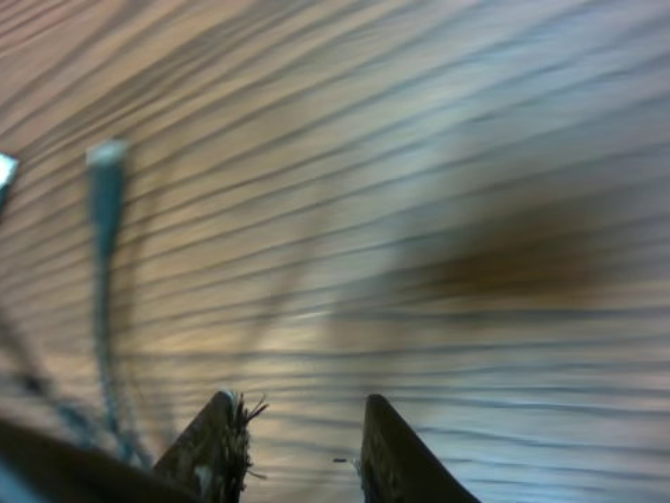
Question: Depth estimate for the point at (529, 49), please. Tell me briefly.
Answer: From where the picture was taken, the point at (529, 49) is about 11.5cm away.

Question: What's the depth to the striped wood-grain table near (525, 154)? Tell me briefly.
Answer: The striped wood-grain table near (525, 154) is at a depth of 11.8cm.

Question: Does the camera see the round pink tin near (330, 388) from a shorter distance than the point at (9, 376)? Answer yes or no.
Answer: I don't see a round pink tin.

